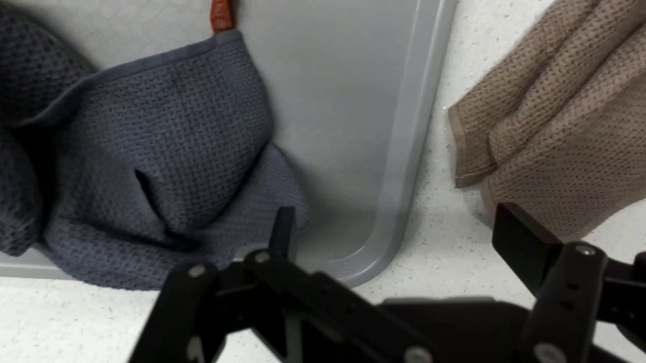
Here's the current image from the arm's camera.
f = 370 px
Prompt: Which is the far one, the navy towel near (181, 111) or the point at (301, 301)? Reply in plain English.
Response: Of the navy towel near (181, 111) and the point at (301, 301), the more distant from the viewpoint is the navy towel near (181, 111).

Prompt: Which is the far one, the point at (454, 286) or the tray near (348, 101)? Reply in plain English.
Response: Of the point at (454, 286) and the tray near (348, 101), the more distant from the viewpoint is the point at (454, 286).

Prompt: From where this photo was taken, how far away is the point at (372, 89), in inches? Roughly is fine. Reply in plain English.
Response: The camera is separated from the point at (372, 89) by 10in.

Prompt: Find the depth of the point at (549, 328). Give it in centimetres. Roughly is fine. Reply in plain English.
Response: Relative to the camera, the point at (549, 328) sits at a depth of 8cm.

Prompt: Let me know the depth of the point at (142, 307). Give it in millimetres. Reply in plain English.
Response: The estimated depth of the point at (142, 307) from the camera is 313mm.

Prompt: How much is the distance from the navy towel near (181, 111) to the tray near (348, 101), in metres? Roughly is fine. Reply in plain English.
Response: A string stretched from the navy towel near (181, 111) to the tray near (348, 101) would measure 0.11m.

